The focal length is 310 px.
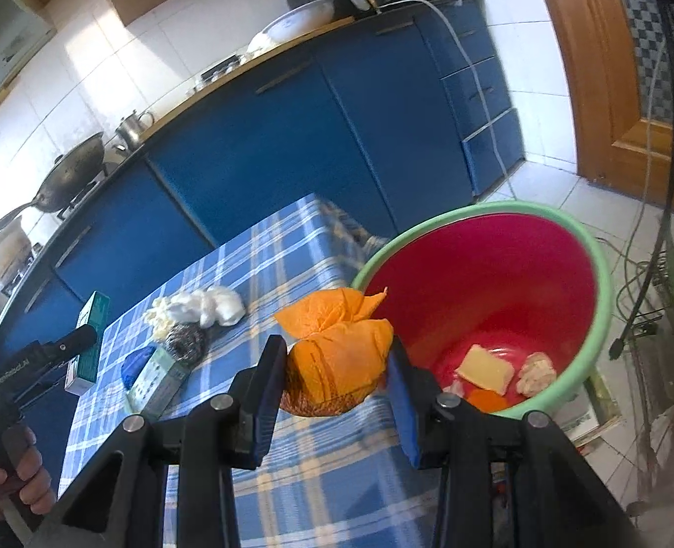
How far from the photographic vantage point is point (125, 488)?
0.041m

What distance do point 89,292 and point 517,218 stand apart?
0.890 metres

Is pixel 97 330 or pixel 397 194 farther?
pixel 397 194

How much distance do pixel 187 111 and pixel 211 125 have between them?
0.068m

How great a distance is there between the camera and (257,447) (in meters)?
0.066

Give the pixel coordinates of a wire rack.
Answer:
(670, 135)

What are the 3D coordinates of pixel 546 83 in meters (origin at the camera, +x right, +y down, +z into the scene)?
(0.802, -0.715, 0.780)

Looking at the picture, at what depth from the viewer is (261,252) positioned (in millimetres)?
407

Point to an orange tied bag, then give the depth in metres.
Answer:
(338, 359), 0.107 metres

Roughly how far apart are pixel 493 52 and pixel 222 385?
133.9 centimetres

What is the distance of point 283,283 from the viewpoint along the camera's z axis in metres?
0.330

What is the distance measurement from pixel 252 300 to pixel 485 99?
3.635 ft

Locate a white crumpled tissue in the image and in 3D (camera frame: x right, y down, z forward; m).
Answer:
(209,307), at (-0.134, 0.036, 0.299)

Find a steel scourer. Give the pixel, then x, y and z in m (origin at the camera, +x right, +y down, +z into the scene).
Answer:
(184, 342), at (-0.160, 0.073, 0.287)

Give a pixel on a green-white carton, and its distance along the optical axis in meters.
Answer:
[159,378], 0.273 meters

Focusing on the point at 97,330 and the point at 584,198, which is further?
the point at 584,198

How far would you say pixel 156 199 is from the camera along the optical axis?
599 mm

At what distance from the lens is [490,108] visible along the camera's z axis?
94.1cm

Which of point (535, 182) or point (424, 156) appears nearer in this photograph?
point (424, 156)

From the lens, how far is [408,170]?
0.890 meters

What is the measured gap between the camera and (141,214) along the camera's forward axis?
595 mm

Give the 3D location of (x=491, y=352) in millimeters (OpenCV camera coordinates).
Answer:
(237, 122, 417)
